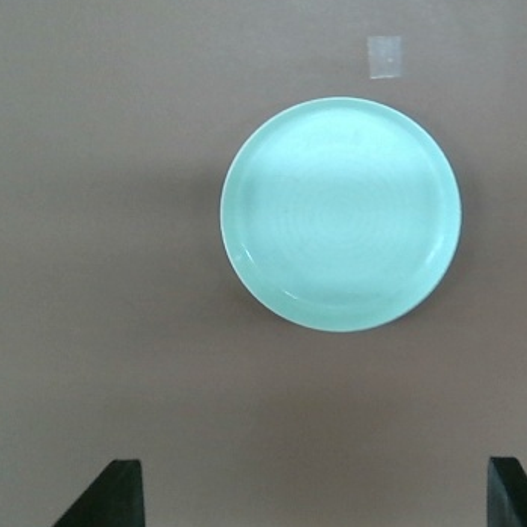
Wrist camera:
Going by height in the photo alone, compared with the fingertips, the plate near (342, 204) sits higher.
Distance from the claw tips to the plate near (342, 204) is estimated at 31.5 cm.
